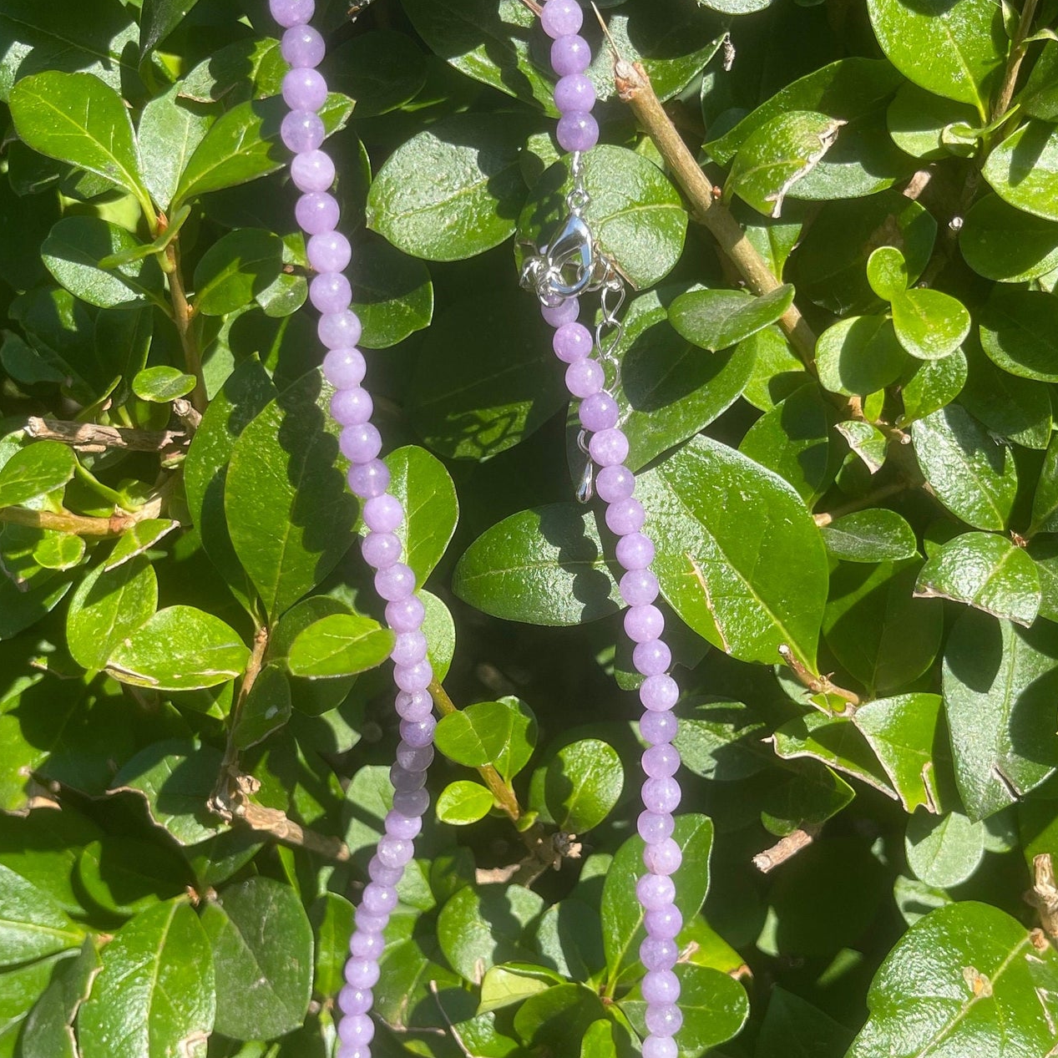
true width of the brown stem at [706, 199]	0.4 cm.
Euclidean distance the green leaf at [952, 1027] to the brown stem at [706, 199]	12.7 cm.
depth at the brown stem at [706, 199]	23.5 cm.
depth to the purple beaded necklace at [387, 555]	24.2 cm.
